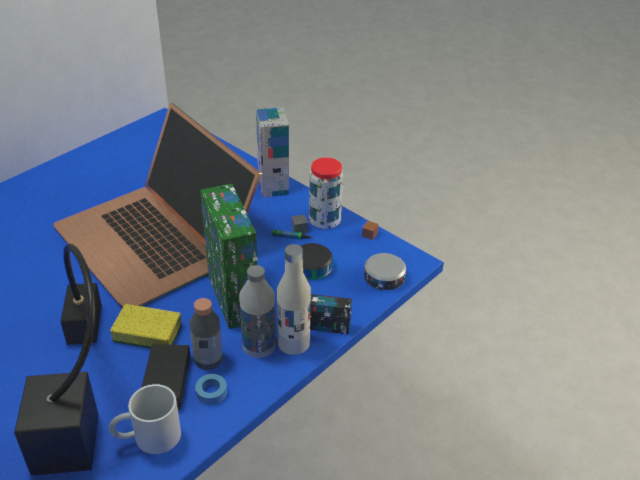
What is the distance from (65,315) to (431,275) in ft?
2.42

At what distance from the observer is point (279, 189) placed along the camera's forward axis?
1.79 m

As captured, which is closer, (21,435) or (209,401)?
(21,435)

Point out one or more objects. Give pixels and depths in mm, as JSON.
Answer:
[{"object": "mug", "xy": [151, 408], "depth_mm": 1284}, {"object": "jar", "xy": [325, 193], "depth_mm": 1642}]

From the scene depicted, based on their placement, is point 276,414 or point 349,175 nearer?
point 276,414

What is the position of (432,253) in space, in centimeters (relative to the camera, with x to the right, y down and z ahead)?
(43.6, 5.2, 295.6)

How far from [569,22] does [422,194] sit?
210.0cm

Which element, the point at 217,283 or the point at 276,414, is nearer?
the point at 217,283

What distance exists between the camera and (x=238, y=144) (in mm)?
3520

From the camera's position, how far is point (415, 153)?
349.5 centimetres

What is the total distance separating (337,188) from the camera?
1645mm

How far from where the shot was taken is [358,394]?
241.9 centimetres

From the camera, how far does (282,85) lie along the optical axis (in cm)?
396.1

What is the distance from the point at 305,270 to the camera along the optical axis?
1.56 m

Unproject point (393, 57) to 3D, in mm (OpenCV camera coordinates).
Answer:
(408, -1013, 4236)

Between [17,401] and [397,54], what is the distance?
11.026ft

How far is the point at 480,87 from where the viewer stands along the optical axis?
157.18 inches

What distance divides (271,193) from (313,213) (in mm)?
152
